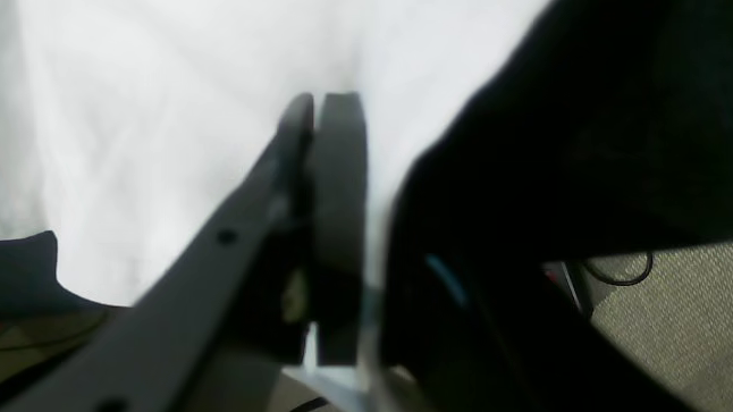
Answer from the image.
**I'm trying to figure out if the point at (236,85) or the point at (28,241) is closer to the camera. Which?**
The point at (236,85)

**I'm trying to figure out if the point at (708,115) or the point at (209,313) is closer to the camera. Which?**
The point at (209,313)

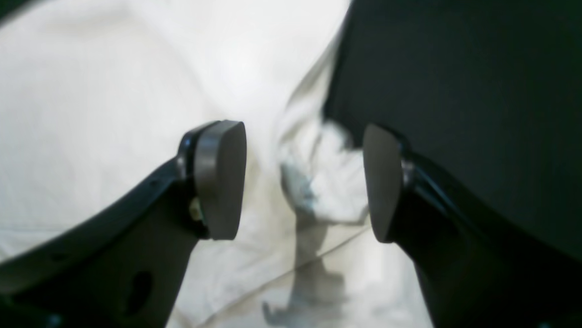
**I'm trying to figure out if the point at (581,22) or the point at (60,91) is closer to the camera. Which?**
The point at (581,22)

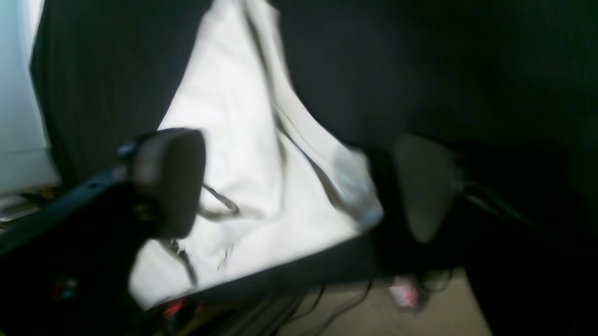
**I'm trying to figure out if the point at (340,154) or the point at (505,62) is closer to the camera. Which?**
The point at (505,62)

